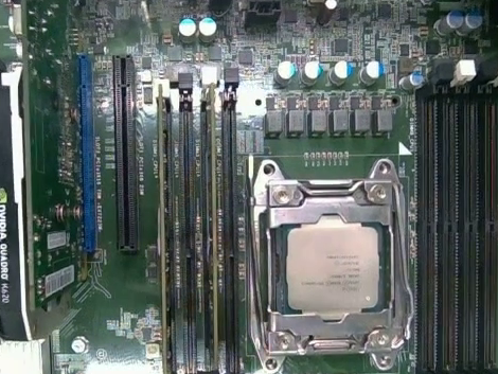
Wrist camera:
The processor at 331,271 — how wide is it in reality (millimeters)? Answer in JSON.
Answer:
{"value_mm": 44}
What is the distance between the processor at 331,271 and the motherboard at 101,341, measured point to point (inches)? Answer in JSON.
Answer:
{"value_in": 4.5}
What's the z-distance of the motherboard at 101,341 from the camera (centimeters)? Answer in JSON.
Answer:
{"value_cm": 20.4}
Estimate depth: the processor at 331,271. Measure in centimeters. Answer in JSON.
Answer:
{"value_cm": 19.6}
